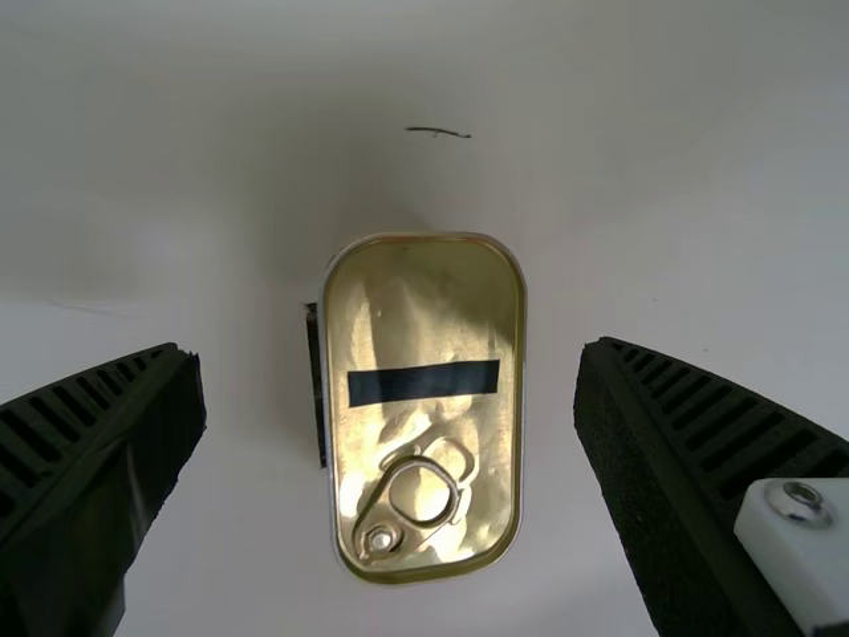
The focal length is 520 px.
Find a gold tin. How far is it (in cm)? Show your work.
Position in the image: (425, 319)
Edge pixels: (414, 233), (424, 580)
Span in the image = √((424 - 414)² + (580 - 233)²) = 347 px
Actual span ≈ 9.9 cm
Distance = focal length × actual span / span in the image = 520 × 9.9 / 347 = 14.8 cm
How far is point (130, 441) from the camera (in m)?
0.085
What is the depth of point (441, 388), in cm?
14.3
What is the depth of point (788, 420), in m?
0.081
